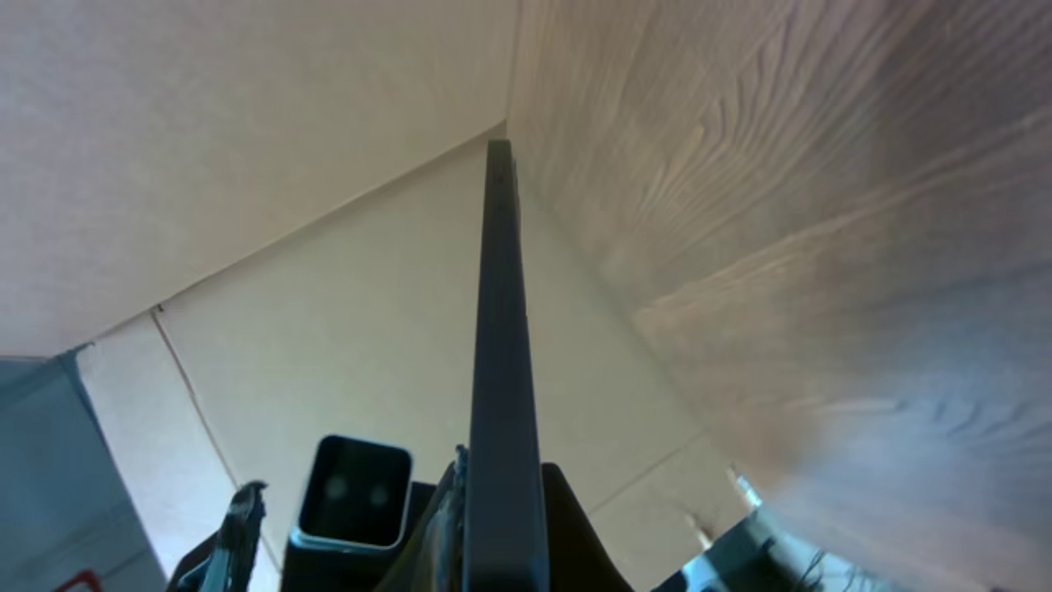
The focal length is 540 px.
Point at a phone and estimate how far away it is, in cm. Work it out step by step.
Pixel: (355, 499)
Opposite edges: (344, 551), (362, 441)
Apparent size = √((362 − 344)² + (551 − 441)²) = 111 px
True size ≈ 4.3 cm
Distance = focal length × true size ÷ apparent size = 540 × 4.3 ÷ 111 = 20.9 cm
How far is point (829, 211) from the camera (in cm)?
38.7
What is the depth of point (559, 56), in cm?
59.1
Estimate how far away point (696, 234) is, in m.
0.563
